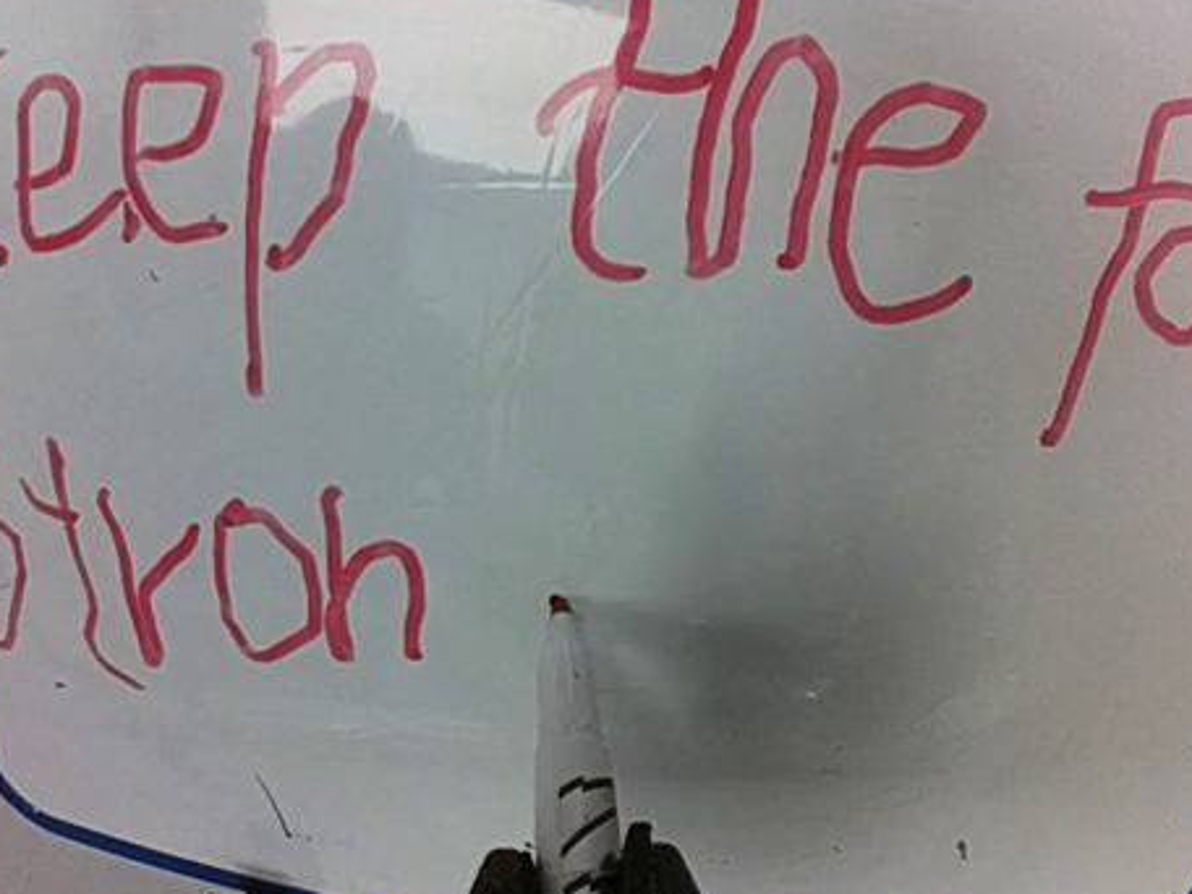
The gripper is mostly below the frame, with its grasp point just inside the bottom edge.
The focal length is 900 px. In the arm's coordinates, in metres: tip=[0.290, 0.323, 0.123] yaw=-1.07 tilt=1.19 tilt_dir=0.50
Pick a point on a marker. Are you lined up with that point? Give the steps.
Marker: pixel (581, 835)
Spot straight below the gripper: (595, 891)
Gap right in the image ≈ -0.002 m
Gap up in the image ≈ 0.005 m
Image right, in the arm's axes = (cos(yaw), sin(yaw)) = (cos(-1.07), sin(-1.07)) = (0.480, -0.877)
Image up, in the arm's axes = (-sin(yaw), cos(yaw)) = (0.877, 0.480)
Move = gap right · image right + gap up · image up = -0.002 · (0.480, -0.877) + 0.005 · (0.877, 0.480) = (0.003, 0.004) m
Target = tip + move = (0.290, 0.323) + (0.003, 0.004) = (0.293, 0.327) m
Length of the move = √(0.003² + 0.004²) = 0.005 m
Lined up (within 0.02 m)? 0.005 < 0.02, so yes
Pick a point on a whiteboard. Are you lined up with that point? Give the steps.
Whiteboard: pixel (853, 260)
Spot straight below the gripper: (595, 891)
Gap right in the image ≈ 0.036 m
Gap up in the image ≈ 0.072 m
Image right, in the arm's axes = (cos(yaw), sin(yaw)) = (cos(-1.07), sin(-1.07)) = (0.480, -0.877)
Image up, in the arm's axes = (-sin(yaw), cos(yaw)) = (0.877, 0.480)
Move = gap right · image right + gap up · image up = 0.036 · (0.480, -0.877) + 0.072 · (0.877, 0.480) = (0.080, 0.003) m
Target = tip + move = (0.290, 0.323) + (0.080, 0.003) = (0.370, 0.326) m
Length of the move = √(0.080² + 0.003²) = 0.080 m
Lined up (within 0.02 m)? 0.080 ≥ 0.02, so no
